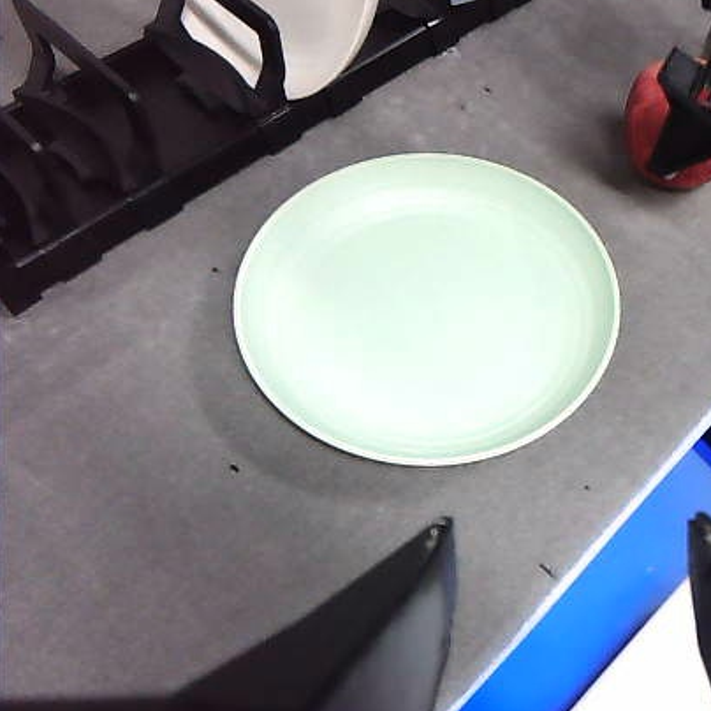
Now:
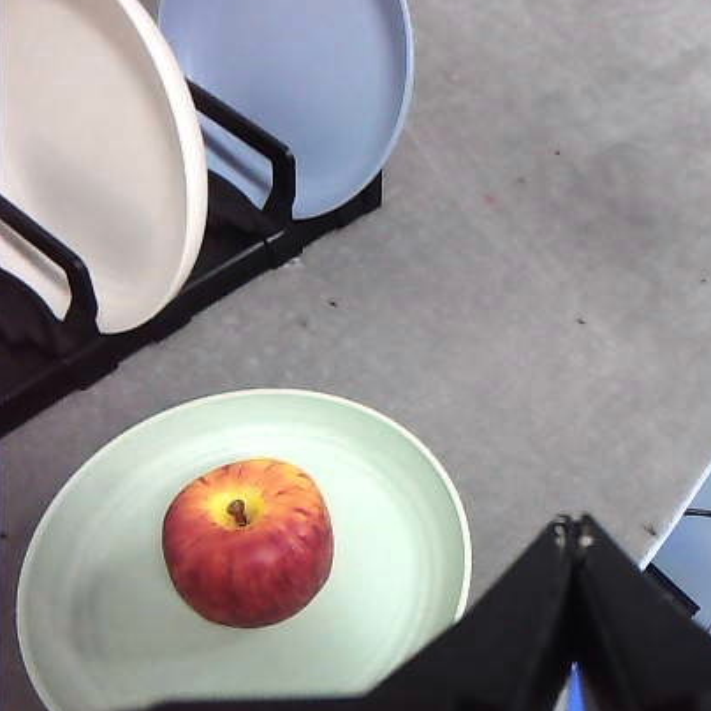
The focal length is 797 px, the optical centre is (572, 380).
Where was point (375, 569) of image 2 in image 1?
[531, 317]
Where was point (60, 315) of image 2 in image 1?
[252, 84]
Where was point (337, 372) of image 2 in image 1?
[493, 150]
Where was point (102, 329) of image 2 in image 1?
[289, 96]
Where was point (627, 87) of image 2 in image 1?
out of view
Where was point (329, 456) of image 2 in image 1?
[489, 220]
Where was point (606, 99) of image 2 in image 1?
out of view
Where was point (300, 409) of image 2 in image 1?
[462, 175]
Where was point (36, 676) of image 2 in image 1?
[252, 369]
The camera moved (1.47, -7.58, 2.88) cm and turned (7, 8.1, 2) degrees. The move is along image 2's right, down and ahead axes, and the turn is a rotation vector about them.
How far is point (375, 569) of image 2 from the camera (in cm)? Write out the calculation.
In image 1: (531, 317)
Lens distortion: small
Corrected for the turn = (531, 317) rotated by (-7, -8.1, -2) degrees = (416, 418)
Shift in y = 418 − 569 = -151 px
Pixels from centre = 418 − 380 = 38 px
Depth = (focal length × move down − pixels from centre × move ahead) / shift = (797 × (-7.58) − 38 × 2.88) / (-151) = (-6041.26 − 109.44) / (-151) = -6150.7 / (-151) = 40.7 cm
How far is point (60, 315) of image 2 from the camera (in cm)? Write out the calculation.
In image 1: (252, 84)
Lens distortion: small
Corrected for the turn = (252, 84) rotated by (-7, -8.1, -2) degrees = (118, 188)
Shift in y = 188 − 315 = -127 px
Pixels from centre = 188 − 380 = -192 px
Depth = (focal length × move down − pixels from centre × move ahead) / shift = (797 × (-7.58) − (-192) × 2.88) / (-127) = (-6041.26 − (-552.96)) / (-127) = -5488.3 / (-127) = 43.2 cm
